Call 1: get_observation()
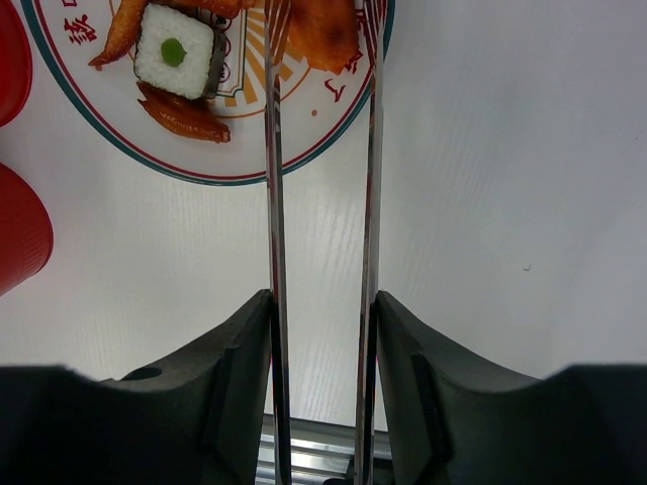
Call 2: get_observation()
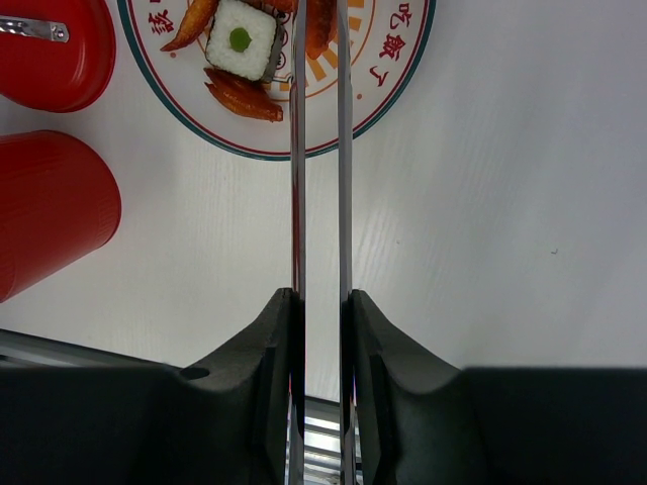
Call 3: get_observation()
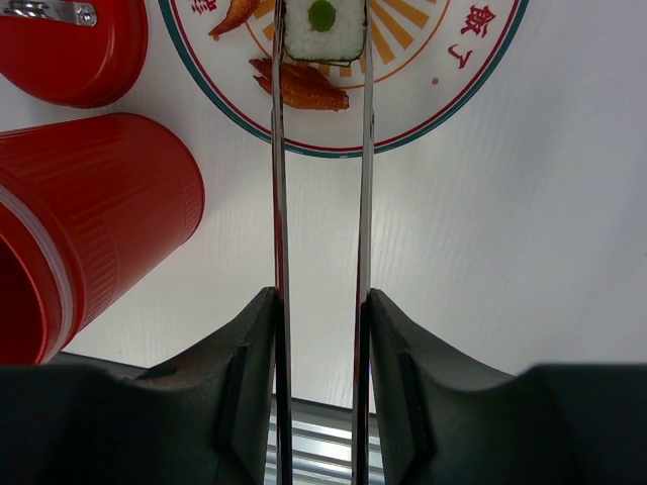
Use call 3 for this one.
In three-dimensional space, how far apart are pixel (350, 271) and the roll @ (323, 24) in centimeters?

16.4 cm

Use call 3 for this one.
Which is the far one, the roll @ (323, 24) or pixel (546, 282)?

Pixel (546, 282)

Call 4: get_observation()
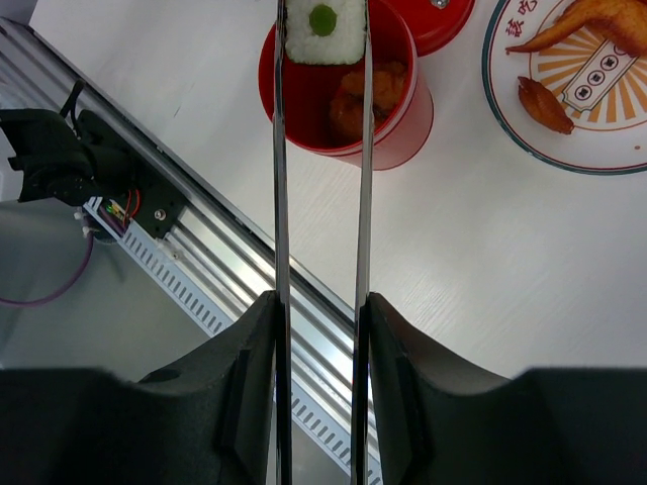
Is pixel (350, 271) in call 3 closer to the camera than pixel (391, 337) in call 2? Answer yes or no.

No

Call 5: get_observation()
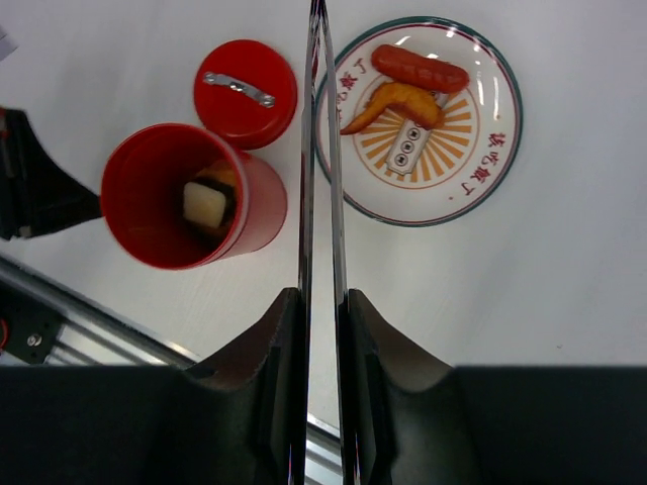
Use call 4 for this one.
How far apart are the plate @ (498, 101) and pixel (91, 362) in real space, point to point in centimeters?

62.1 cm

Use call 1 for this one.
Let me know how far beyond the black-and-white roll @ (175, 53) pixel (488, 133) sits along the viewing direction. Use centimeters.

3.4 cm

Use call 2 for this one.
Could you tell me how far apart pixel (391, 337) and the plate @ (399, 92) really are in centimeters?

19.7 cm

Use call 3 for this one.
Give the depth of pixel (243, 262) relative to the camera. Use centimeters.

30.5 cm

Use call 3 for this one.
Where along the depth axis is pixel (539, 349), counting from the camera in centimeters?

30.3 cm

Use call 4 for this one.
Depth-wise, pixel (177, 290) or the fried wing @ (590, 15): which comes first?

The fried wing @ (590, 15)

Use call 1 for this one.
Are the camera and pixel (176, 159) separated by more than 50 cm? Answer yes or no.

No

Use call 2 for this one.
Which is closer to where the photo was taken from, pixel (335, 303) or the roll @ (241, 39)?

The roll @ (241, 39)

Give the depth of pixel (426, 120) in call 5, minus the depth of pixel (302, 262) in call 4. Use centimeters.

-6.8 cm

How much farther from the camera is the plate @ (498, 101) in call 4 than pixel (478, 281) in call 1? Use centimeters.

4.8 cm

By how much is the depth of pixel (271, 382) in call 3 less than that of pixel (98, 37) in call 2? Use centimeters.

14.8 cm

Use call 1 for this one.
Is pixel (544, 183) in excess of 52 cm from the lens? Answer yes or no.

No

